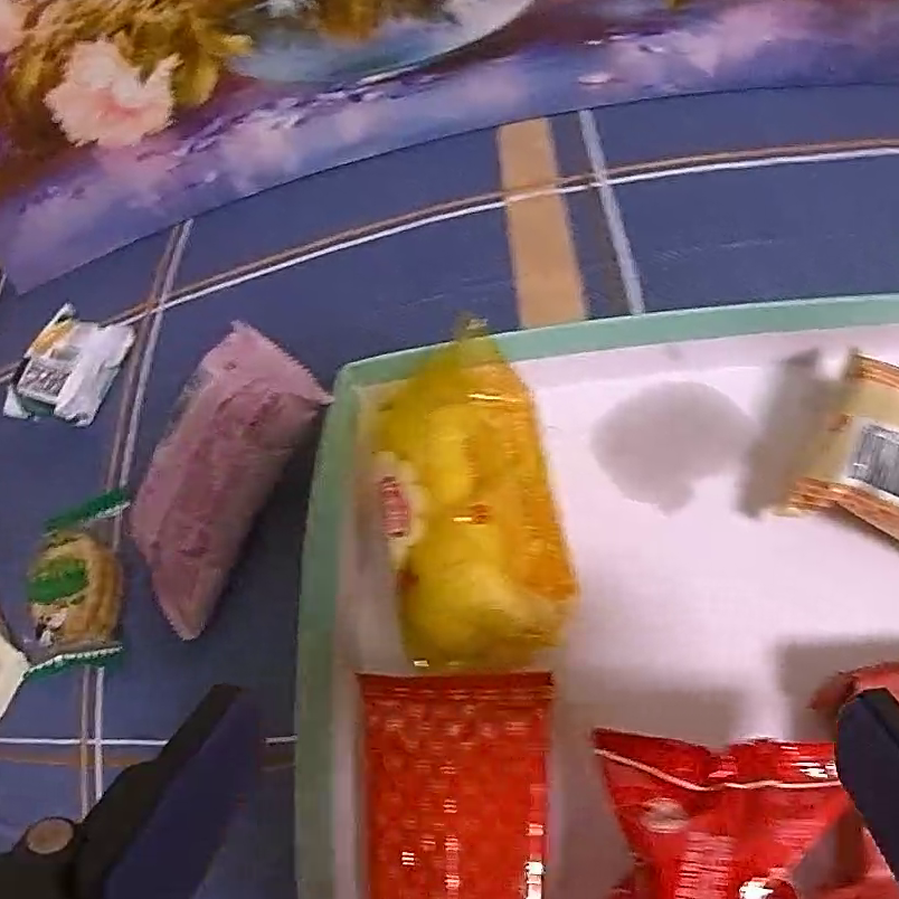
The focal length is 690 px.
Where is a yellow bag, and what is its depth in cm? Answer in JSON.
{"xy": [472, 505], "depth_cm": 18.5}
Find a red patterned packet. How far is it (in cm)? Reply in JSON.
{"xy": [455, 852], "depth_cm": 17.1}
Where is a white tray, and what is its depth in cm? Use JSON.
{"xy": [755, 320], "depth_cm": 22.3}
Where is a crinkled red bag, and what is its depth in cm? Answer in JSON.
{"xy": [701, 852], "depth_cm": 13.6}
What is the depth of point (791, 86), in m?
0.312
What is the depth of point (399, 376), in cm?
23.5
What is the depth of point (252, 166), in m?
0.332
